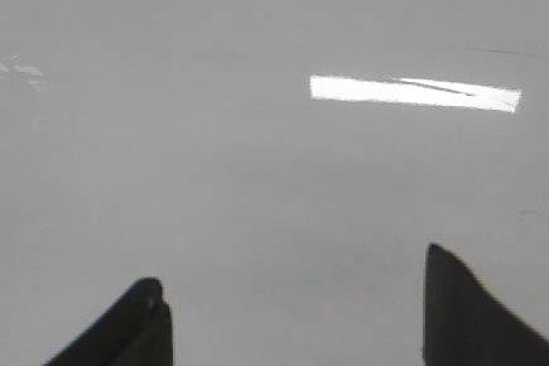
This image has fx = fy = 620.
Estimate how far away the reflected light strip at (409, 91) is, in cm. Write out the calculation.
True size ≈ 12.9 cm
Edges: (310, 85), (519, 99)
Size in pixels = √((519 - 310)² + (99 - 85)²) = 209 px
Depth = focal length × true size / size in pixels = 620 × 12.9 / 209 = 38.3 cm
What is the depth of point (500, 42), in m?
0.384
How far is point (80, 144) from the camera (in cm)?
41.9
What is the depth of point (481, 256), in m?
0.388
